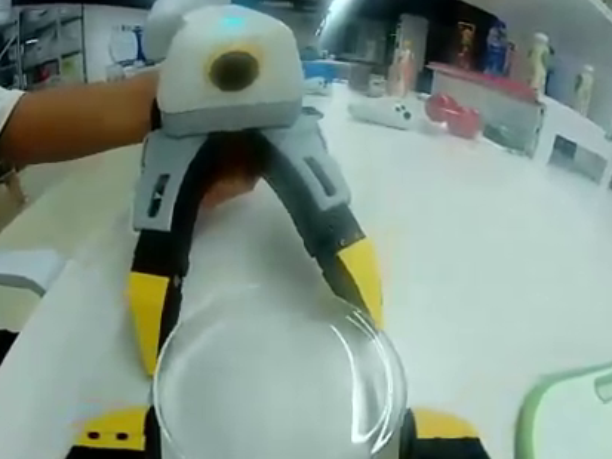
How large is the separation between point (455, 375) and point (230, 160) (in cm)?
17.2

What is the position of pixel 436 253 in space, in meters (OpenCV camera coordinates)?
(0.098, 0.017, 0.221)

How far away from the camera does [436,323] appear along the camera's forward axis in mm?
162

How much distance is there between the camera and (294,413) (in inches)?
4.46

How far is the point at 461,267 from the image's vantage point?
0.687 ft

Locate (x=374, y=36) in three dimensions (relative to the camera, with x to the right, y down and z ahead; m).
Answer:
(1.480, -4.098, 5.577)

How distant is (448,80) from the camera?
98.4 cm

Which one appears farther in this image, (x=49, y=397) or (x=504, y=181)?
(x=504, y=181)

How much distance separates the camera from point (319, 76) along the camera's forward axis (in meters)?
1.015

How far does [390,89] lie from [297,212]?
3.450 feet

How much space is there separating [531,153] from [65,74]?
5.060 meters

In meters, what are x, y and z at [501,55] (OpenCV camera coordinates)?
(0.604, -0.550, 0.712)

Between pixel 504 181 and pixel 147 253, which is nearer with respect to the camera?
pixel 147 253

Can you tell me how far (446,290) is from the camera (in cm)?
18.6

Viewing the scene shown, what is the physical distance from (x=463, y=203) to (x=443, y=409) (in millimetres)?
242

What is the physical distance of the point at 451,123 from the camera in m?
0.568

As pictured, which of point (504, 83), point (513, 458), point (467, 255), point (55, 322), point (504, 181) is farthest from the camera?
point (504, 83)

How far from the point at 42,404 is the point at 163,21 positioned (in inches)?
7.80

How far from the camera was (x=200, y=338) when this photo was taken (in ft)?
0.465

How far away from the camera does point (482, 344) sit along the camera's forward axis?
150 mm

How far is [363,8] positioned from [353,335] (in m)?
6.922

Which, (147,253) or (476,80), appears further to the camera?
(476,80)

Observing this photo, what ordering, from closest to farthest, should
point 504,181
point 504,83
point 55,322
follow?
point 55,322
point 504,181
point 504,83
